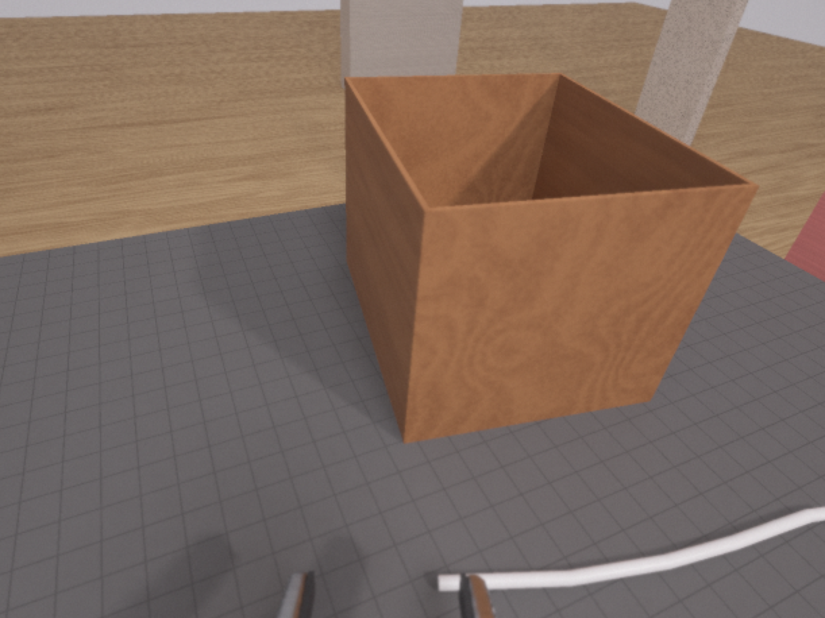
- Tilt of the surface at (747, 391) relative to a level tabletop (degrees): 0
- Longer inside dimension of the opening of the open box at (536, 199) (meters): 0.112
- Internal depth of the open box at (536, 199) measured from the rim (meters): 0.087
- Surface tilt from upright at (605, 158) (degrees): 0
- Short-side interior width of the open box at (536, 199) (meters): 0.094
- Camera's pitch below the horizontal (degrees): 38
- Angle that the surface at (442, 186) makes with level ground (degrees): 90
